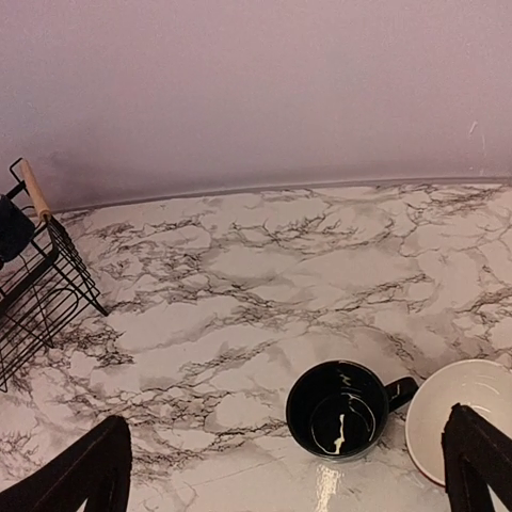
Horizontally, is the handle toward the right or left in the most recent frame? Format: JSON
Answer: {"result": "right"}
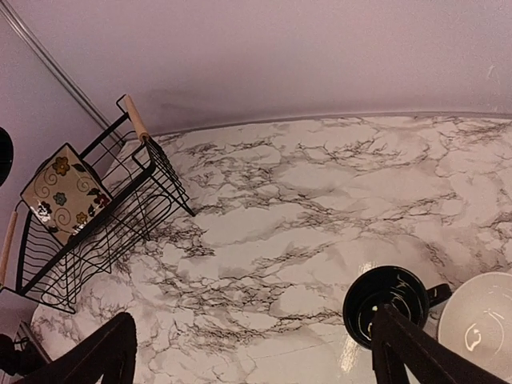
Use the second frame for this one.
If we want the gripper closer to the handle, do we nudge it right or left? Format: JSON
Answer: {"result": "right"}
